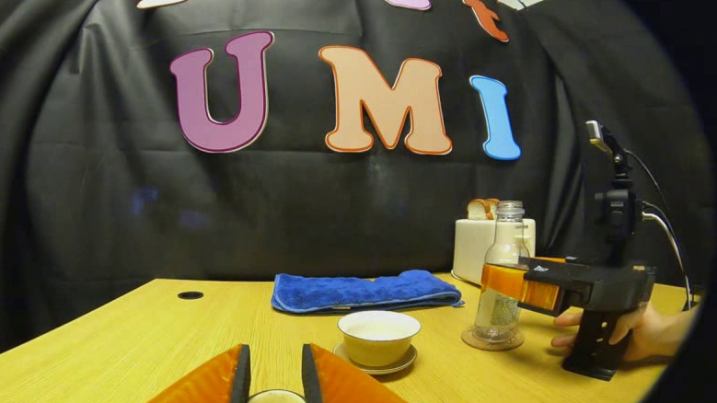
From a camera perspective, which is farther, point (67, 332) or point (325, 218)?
point (325, 218)

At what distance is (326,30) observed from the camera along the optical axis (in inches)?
26.08

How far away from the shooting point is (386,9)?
0.728 m

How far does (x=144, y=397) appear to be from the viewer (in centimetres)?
14.4

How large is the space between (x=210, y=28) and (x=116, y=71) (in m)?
0.281

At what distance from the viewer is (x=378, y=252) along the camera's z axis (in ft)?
2.302

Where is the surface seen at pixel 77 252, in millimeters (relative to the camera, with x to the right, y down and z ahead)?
(-608, 122, 418)

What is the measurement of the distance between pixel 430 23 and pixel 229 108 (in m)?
0.702

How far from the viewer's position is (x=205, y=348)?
273 millimetres

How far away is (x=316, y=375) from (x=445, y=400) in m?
0.181

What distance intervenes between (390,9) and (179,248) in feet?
3.238

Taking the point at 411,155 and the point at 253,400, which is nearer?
the point at 253,400

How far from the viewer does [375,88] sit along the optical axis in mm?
670

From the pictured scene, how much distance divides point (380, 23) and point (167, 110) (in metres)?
0.646

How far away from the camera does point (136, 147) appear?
0.536m

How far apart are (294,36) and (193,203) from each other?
21.49 inches

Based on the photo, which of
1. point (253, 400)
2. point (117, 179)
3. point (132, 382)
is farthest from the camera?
point (117, 179)

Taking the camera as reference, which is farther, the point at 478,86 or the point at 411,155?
the point at 478,86

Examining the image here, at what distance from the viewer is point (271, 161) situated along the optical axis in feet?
2.041

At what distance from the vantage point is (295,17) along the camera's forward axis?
2.115 ft

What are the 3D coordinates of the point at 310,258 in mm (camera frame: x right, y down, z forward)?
(-109, 150, 668)

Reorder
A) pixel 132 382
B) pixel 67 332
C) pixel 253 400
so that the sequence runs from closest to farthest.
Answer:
pixel 253 400 < pixel 132 382 < pixel 67 332

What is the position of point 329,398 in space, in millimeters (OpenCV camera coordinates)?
(-5, 80, 84)
